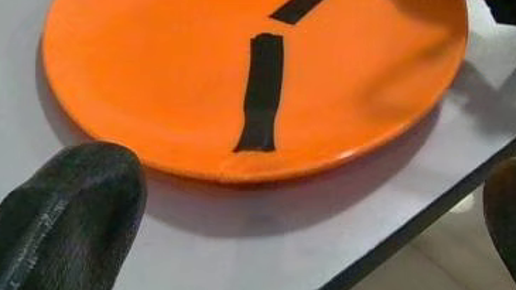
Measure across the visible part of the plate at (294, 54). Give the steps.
True size ~ 21.5 cm
Edge pixels: (45, 71), (465, 43)
Size in the image = sqrt((465 - 45)**2 + (71 - 43)**2) = 421 px
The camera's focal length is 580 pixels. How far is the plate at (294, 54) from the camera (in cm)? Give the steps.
Depth = focal length * true size / size in the image = 580 * 21.5 / 421 = 29.6 cm
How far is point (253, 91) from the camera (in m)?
0.285
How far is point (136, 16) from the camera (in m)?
0.337
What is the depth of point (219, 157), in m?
0.248
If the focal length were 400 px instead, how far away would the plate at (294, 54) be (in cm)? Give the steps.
Depth = focal length * true size / size in the image = 400 * 21.5 / 421 = 20.4 cm
